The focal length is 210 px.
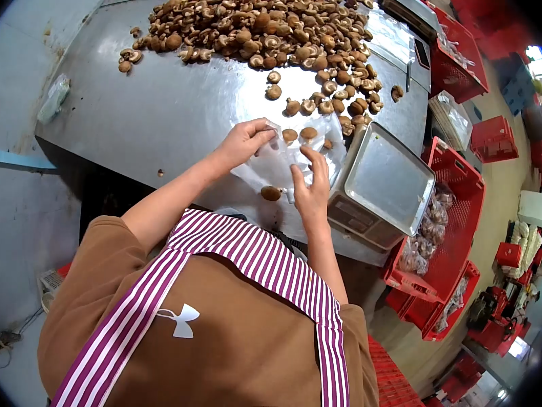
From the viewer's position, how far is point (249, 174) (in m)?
0.60

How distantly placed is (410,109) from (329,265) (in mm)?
696

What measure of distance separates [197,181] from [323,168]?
0.781 feet

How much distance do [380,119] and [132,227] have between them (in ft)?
2.59

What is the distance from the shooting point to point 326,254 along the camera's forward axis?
0.40m

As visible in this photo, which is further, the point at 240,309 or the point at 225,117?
the point at 225,117

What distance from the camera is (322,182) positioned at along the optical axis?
0.38 meters

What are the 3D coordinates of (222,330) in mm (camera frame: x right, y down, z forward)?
(-45, 123, 172)

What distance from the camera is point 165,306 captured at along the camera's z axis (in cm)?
16.4

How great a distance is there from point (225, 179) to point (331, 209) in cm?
32.4

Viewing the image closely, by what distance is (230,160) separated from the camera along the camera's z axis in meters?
0.36

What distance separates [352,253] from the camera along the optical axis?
68.6cm

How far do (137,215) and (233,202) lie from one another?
1.137ft

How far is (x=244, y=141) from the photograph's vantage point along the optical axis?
355 millimetres

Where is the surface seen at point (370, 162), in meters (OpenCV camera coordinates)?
(0.281, -0.115, 0.534)

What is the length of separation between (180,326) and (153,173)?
1.806 ft

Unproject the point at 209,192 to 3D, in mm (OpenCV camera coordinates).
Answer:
(-186, -33, 615)

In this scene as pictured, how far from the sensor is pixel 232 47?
0.53 meters

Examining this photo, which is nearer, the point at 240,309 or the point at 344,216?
the point at 240,309

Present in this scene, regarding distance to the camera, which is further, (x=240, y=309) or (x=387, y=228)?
(x=387, y=228)

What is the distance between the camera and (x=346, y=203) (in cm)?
56.7
